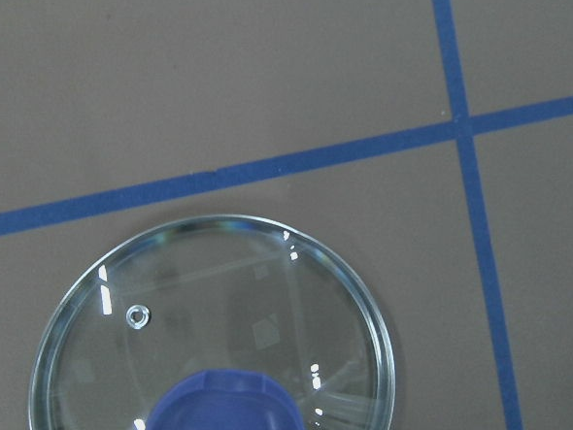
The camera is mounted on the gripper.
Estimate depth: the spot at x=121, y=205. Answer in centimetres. The spot at x=121, y=205 sits about 21.6 centimetres away.
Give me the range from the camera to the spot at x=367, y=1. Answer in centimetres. Somewhere near 23.2 centimetres.
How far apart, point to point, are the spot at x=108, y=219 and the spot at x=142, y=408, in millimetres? The distance is about 94 millimetres.
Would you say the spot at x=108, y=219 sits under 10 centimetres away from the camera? nope
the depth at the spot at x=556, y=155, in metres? 0.253 metres, roughly.
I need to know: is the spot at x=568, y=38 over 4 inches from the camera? yep
